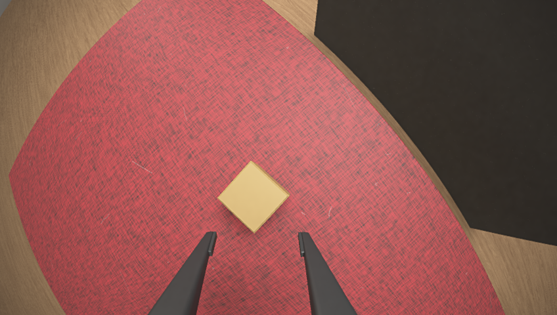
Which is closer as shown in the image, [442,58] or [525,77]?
[525,77]

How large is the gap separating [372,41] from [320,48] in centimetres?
31.5

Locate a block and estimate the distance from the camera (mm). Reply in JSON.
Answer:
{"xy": [253, 196], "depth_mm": 222}

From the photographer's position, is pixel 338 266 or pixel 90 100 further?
pixel 90 100

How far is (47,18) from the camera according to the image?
1.144 meters

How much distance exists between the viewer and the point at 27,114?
3.401ft

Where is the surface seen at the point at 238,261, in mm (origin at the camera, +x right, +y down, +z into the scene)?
(-47, 122, 263)

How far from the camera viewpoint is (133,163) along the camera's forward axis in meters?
0.284

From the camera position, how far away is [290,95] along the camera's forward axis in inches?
11.04

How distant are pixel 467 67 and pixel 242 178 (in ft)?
1.802

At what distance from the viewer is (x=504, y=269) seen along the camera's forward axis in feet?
2.496

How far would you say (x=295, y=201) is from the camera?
26.7cm

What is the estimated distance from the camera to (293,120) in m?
0.277

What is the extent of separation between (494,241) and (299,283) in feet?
3.855

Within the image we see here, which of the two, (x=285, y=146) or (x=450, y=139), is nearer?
(x=285, y=146)

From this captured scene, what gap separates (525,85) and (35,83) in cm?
241.4

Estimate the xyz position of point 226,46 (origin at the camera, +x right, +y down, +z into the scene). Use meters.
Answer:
(-0.069, -0.148, 0.293)

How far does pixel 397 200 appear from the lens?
0.259 meters
